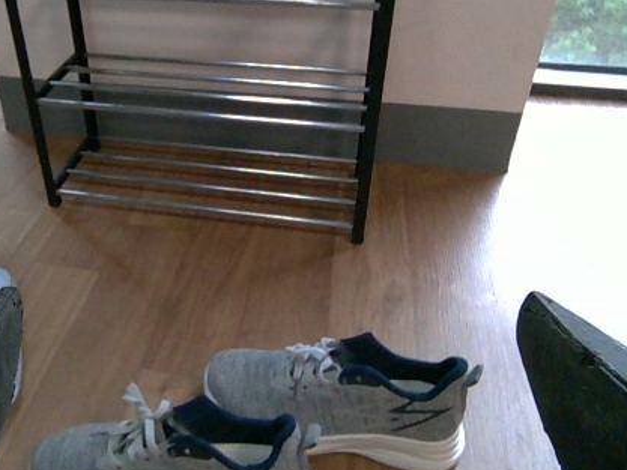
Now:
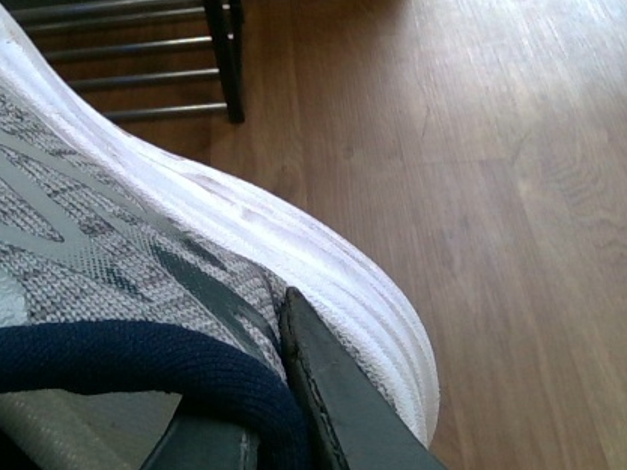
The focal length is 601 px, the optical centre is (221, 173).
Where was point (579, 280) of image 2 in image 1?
out of view
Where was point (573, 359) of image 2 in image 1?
out of view
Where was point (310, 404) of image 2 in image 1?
on the gripper
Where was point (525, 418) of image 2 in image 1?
out of view
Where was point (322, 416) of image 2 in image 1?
on the gripper
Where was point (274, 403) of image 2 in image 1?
on the gripper
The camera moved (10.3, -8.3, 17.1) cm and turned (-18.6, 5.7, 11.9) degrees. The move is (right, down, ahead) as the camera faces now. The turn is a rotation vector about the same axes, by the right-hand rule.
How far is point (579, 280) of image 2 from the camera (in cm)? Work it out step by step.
In image 1: out of view, so can't triangulate
Depth by eye ~ 58.6 cm
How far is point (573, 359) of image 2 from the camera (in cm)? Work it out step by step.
In image 1: out of view, so can't triangulate
Depth by eye ~ 54.8 cm
